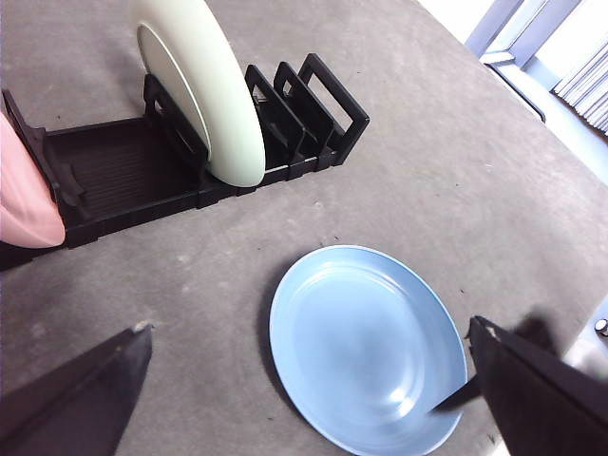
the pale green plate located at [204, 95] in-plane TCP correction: Left by 79 millimetres; up by 51 millimetres.
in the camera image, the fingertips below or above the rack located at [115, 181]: Below.
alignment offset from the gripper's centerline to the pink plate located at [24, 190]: Left by 230 millimetres; down by 22 millimetres.
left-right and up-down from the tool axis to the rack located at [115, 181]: Left by 187 millimetres; down by 31 millimetres.
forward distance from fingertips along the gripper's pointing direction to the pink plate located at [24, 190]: 229 millimetres.
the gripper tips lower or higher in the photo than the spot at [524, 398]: Higher.
